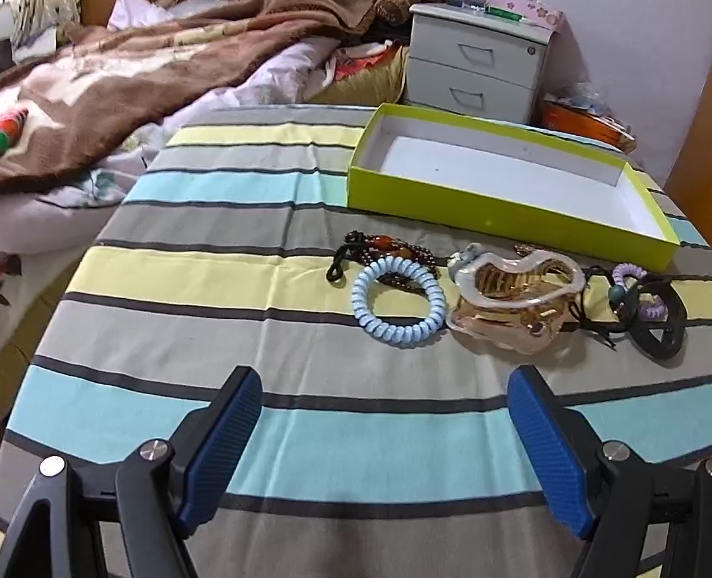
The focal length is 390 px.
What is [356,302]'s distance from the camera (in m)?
0.215

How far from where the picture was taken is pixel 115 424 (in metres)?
0.158

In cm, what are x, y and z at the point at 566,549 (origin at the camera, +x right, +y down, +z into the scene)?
(9.0, 11.8, 12.5)

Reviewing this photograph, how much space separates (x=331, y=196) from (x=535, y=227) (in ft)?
0.509

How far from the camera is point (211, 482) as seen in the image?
77 mm

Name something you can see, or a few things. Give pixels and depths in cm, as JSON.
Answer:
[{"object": "green tray", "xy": [505, 204], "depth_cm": 24.9}, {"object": "striped table", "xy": [287, 439], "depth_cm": 16.4}]

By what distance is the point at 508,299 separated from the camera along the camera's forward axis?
0.192 meters

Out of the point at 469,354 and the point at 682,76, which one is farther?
the point at 682,76

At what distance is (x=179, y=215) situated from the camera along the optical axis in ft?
0.886

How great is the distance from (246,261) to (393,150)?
19.2 cm

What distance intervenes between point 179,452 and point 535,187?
34.8 centimetres

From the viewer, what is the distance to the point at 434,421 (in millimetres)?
175

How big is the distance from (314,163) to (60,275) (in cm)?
39.4

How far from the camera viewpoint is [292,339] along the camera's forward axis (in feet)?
0.664

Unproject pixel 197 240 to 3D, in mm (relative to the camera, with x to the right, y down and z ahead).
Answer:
(-110, -32, 252)

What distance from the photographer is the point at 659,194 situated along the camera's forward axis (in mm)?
356

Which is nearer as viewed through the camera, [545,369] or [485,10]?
[545,369]

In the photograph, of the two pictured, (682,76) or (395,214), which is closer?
(395,214)
